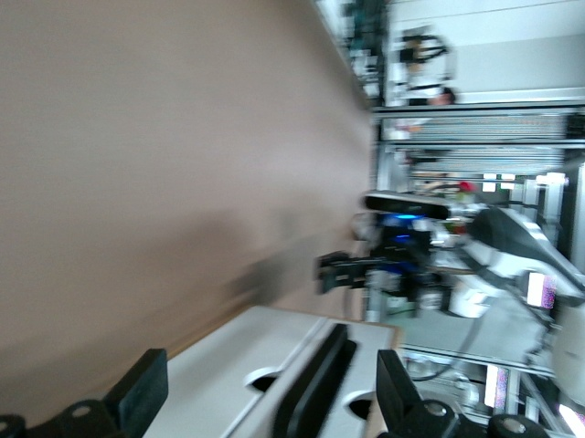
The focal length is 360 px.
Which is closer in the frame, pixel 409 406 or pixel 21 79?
pixel 409 406

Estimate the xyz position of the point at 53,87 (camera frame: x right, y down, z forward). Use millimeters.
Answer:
(-150, -85, 218)

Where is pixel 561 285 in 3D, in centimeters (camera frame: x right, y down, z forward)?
(39.9, 9.3, 52.6)

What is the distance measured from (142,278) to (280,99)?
363 millimetres

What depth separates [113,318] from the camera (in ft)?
0.898

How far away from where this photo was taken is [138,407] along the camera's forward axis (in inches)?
4.81

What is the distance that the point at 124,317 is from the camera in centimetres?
28.5

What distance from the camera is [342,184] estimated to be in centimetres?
101.0

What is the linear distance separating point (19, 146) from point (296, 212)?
48.6cm

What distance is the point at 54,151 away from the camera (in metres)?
0.221

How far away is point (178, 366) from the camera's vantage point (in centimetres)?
31.4

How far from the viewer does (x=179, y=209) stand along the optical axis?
1.118 ft

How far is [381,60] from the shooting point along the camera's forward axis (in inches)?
51.39

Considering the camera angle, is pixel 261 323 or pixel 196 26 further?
pixel 261 323

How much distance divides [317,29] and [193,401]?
69.2 centimetres

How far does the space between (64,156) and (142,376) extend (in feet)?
0.559

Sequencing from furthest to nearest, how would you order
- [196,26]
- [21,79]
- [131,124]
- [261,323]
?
1. [261,323]
2. [196,26]
3. [131,124]
4. [21,79]
